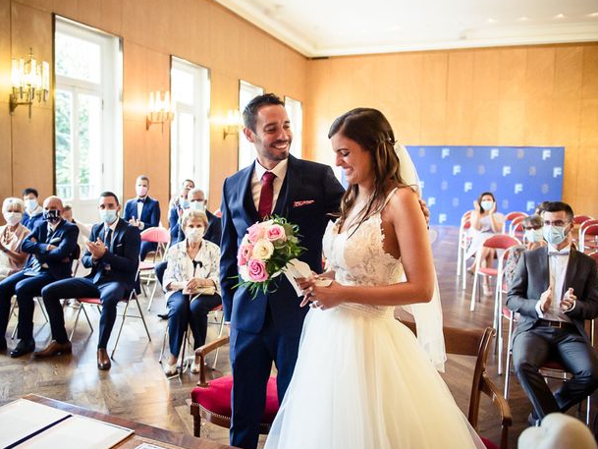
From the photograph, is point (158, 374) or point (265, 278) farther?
point (158, 374)

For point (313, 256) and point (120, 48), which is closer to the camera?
point (313, 256)

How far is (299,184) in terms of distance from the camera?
243cm

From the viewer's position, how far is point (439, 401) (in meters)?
1.96

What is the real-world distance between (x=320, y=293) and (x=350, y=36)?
15.2 m

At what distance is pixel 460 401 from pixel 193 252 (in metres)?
2.64

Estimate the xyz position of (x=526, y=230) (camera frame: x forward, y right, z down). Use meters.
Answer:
(5.72, 2.38, 0.06)

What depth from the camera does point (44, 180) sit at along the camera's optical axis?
7.67 metres

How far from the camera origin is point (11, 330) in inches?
231

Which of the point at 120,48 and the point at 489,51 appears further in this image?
the point at 489,51

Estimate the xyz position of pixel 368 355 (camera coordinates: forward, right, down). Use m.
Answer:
(2.01, 0.26, 0.48)

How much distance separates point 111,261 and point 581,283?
407 centimetres

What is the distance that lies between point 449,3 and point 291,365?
12237 millimetres

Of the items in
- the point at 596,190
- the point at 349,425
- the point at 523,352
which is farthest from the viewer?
the point at 596,190

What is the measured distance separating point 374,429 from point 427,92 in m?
15.4

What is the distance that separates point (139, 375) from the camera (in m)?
4.63

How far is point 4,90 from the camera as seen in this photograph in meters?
6.96

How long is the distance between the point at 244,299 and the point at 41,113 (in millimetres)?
6354

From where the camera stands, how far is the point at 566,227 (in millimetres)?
4092

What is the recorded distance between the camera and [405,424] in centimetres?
185

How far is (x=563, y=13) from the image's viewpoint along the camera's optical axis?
13434 mm

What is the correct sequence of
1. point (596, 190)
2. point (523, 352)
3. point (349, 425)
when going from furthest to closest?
point (596, 190)
point (523, 352)
point (349, 425)

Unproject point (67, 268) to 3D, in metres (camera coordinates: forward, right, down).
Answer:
(5.63, -2.37, 0.45)
